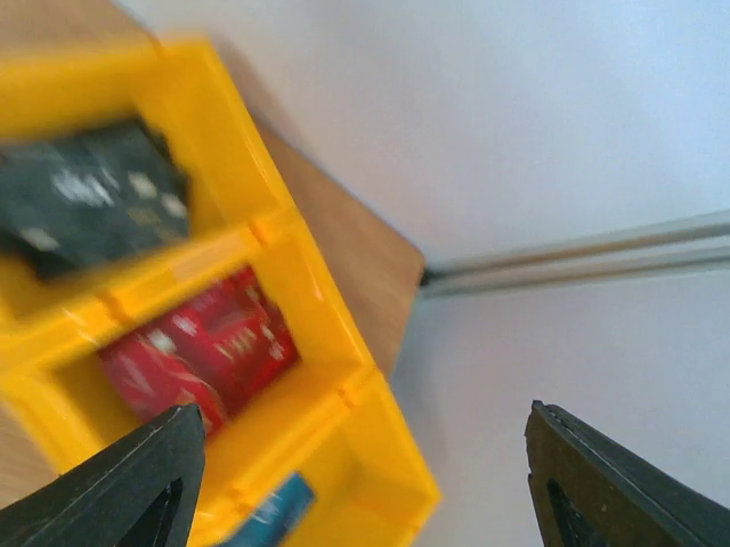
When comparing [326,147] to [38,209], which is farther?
[326,147]

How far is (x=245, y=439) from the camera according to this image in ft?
0.92

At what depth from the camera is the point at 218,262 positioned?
0.25 metres

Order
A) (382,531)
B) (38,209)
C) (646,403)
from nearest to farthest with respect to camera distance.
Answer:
1. (38,209)
2. (646,403)
3. (382,531)

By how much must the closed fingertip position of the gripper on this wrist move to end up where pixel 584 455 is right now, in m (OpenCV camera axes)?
(0.034, -0.005, -0.025)

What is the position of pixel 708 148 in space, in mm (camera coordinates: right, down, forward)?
(206, -72, 264)

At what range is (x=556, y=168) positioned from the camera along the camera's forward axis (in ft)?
1.03

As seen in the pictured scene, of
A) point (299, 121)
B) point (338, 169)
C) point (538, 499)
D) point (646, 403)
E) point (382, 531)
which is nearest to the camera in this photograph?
point (538, 499)

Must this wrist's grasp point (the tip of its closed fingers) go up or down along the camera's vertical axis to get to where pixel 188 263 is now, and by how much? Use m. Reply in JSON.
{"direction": "up", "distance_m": 0.037}

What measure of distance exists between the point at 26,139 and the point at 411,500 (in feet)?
1.13

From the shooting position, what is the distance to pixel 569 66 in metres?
0.25

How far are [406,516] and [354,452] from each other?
0.200ft

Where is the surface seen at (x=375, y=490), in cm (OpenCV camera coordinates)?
(1.1, 17.5, 35.4)

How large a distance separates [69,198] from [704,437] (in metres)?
0.41

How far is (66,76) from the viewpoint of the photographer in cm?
21.5

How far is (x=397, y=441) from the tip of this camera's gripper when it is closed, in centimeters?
24.2

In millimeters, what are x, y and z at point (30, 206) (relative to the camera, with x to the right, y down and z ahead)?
(-185, -35, 248)

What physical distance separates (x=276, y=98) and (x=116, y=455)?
31.9 centimetres

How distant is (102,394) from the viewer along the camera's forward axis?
0.821 feet

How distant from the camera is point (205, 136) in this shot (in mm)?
287

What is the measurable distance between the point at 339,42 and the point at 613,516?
0.29 m

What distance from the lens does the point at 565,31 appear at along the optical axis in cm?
23.1

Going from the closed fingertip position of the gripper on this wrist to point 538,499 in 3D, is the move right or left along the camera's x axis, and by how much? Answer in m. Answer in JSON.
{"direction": "right", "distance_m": 0.035}

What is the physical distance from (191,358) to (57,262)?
0.10 metres

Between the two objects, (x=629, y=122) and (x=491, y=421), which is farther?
(x=491, y=421)

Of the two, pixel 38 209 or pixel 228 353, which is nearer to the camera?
pixel 38 209

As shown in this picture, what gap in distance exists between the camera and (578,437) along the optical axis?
0.07 metres
